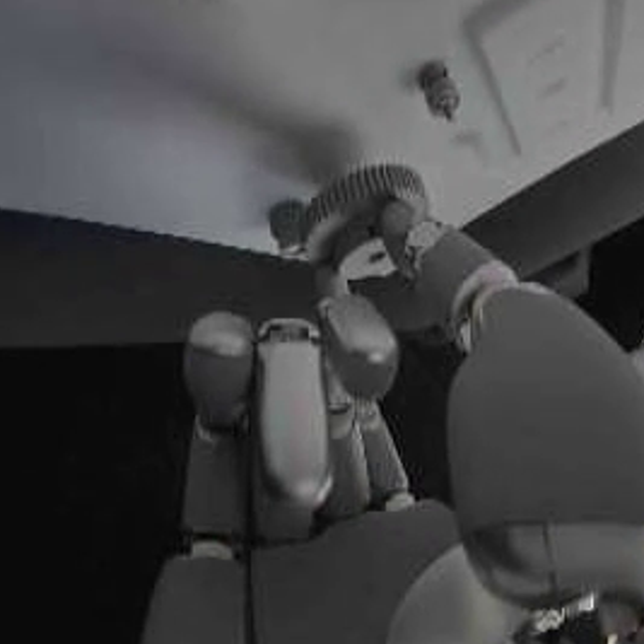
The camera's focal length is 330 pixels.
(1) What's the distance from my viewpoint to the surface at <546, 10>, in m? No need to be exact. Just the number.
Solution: 0.08
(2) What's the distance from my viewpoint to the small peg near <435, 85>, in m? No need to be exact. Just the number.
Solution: 0.11
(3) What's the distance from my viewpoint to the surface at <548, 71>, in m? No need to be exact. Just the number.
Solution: 0.11
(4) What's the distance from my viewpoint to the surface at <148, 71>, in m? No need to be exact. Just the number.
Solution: 0.09
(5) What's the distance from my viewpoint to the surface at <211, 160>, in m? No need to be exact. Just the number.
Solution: 0.14
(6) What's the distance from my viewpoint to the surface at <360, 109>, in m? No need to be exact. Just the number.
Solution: 0.13
